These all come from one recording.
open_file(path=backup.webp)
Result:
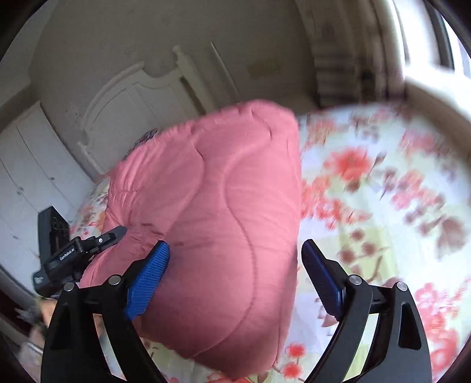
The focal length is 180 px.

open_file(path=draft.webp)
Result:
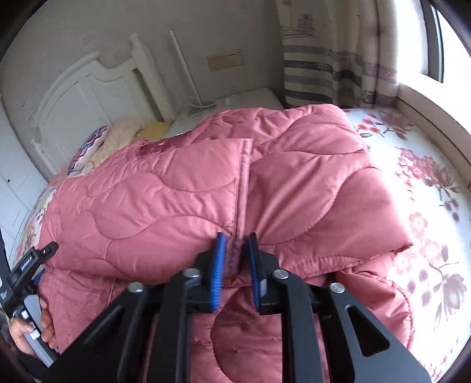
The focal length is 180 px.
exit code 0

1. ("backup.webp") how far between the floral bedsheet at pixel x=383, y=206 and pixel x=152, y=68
134.4 cm.
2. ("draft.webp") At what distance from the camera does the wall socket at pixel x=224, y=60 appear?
73.8 cm.
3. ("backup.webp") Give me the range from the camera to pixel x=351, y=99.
57.0 cm.
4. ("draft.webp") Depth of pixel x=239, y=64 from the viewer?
75.8 cm.
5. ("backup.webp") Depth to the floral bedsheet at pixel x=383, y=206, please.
13.8 cm.
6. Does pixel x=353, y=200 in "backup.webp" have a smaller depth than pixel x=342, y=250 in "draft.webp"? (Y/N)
N.
